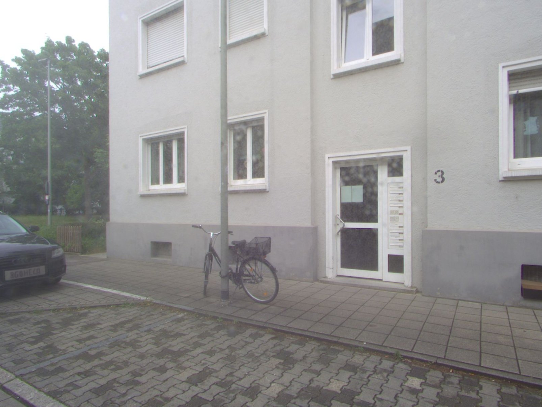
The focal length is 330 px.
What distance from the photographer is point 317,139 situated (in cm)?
646

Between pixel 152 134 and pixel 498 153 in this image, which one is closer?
pixel 498 153

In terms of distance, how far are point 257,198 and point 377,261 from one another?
106 inches

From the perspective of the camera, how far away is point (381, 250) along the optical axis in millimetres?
5907

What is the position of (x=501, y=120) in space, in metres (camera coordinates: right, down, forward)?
(3.32, -1.15, 4.69)

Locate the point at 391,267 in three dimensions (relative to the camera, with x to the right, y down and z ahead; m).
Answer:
(2.13, 1.09, 5.80)

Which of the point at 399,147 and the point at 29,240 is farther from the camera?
the point at 29,240

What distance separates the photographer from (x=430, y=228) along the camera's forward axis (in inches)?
205

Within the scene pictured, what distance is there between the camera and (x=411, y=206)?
547cm

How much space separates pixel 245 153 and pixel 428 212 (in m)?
4.31

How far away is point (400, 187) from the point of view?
18.9 ft

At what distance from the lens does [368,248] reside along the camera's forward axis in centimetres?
607

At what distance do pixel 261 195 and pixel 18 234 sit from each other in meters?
4.68

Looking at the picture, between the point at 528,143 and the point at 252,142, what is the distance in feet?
16.4

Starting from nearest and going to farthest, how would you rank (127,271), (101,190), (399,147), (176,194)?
(399,147)
(127,271)
(176,194)
(101,190)

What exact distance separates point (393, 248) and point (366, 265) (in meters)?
0.58

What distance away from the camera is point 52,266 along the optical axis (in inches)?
234

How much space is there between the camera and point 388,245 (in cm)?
586

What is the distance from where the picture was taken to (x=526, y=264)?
175 inches

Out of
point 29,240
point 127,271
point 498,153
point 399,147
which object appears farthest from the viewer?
point 127,271

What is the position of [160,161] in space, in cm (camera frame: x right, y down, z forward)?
(-314, -113, 960)

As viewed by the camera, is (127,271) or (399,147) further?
(127,271)

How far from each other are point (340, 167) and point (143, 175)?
5.59 metres
